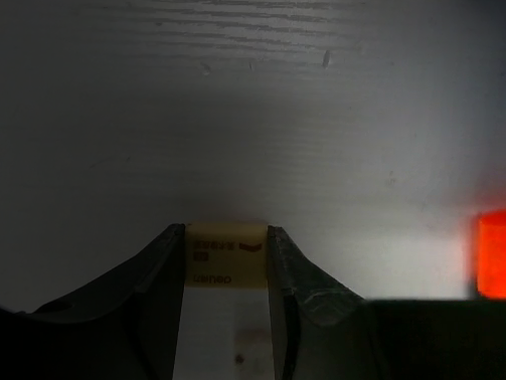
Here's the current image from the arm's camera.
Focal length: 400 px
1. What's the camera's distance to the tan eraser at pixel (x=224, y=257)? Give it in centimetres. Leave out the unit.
14.7
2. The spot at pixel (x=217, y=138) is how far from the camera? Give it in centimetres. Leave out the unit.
15.1
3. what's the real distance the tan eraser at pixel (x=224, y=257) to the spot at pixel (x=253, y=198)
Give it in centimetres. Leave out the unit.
2.7
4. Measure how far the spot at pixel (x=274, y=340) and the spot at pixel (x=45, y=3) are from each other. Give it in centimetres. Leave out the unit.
13.7
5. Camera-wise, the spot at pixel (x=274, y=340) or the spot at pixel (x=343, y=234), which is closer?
spot at pixel (x=274, y=340)
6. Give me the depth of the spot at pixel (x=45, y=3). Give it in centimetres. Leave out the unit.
13.5
